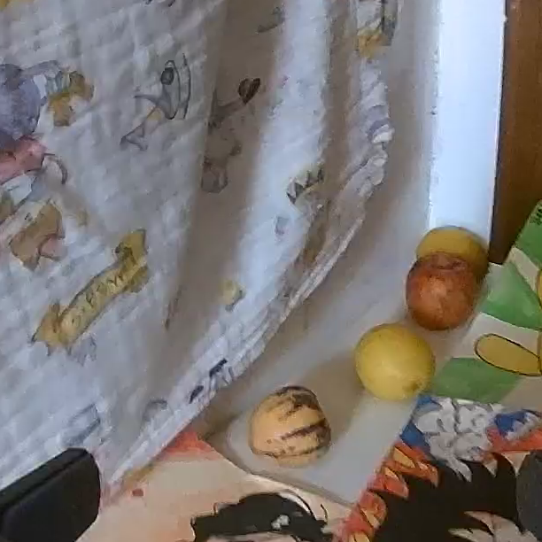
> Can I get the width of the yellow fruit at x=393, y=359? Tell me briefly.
Best guess: 5.4 centimeters.
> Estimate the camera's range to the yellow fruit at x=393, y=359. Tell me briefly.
Close to 47.0 centimeters.
